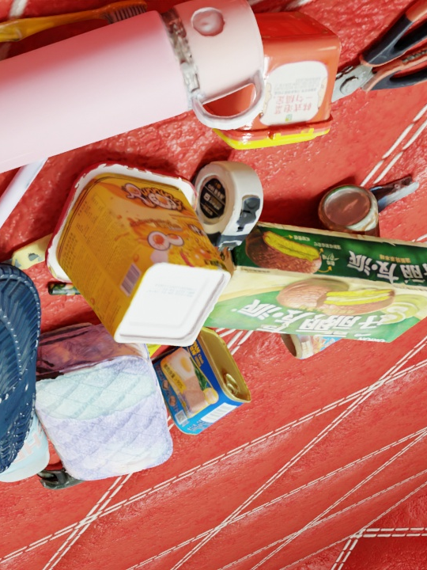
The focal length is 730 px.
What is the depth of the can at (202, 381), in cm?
85.8
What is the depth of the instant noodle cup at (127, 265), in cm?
57.6
